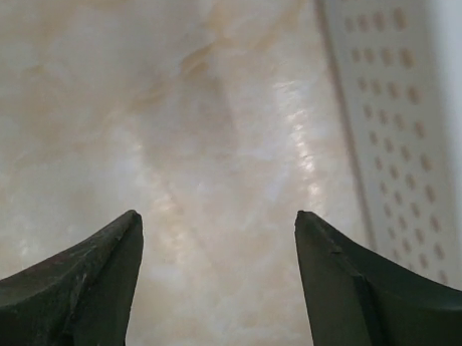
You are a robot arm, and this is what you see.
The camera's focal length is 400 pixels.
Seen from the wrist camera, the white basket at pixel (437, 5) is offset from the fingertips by 11.2 cm right.
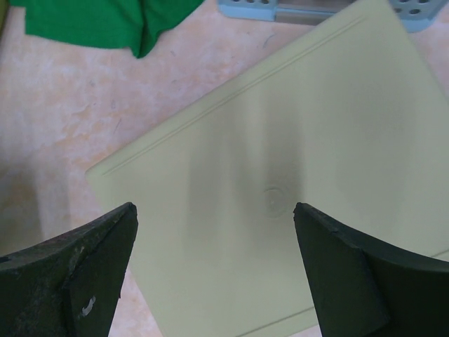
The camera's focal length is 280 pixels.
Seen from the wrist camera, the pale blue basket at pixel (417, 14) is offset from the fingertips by 17.1 cm right.
